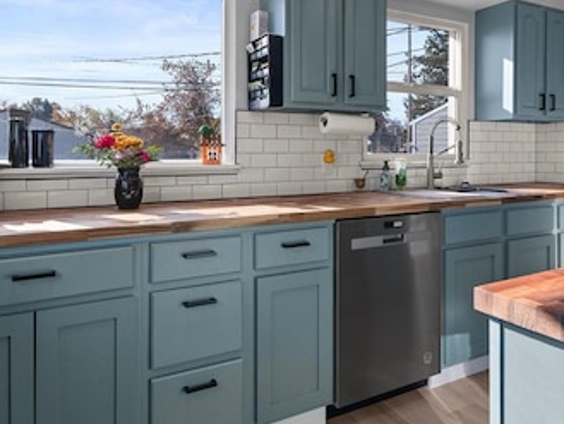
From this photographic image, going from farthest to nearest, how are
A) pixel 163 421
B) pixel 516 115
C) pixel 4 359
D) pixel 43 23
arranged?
pixel 516 115 > pixel 43 23 > pixel 163 421 > pixel 4 359

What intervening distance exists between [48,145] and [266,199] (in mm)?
1084

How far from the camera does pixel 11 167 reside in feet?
6.83

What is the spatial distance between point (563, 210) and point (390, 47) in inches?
59.9

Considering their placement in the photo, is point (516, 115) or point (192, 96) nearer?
point (192, 96)

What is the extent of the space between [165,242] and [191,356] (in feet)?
1.46

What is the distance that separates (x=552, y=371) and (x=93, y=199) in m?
2.00

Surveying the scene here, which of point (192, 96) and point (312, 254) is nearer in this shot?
point (312, 254)

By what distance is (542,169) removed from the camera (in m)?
3.86

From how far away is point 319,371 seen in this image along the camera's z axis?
2182mm

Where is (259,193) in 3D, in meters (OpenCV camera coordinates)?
(-0.12, -0.11, 2.69)

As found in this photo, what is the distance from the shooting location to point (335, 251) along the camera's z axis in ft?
7.05

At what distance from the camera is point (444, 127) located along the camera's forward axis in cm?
344

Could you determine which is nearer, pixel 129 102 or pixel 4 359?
pixel 4 359

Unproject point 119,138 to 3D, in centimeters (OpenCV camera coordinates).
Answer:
(-70, -32, 204)

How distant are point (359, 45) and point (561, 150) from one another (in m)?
2.16

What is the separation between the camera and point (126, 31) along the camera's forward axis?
238cm

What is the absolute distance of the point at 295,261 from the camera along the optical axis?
206 cm

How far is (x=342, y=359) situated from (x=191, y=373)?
0.71 m

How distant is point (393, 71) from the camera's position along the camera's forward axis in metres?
3.20

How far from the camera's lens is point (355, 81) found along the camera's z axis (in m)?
2.60

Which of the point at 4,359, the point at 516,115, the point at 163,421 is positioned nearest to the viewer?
the point at 4,359

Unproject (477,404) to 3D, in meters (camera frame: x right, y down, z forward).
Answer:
(0.96, 0.93, 2.42)
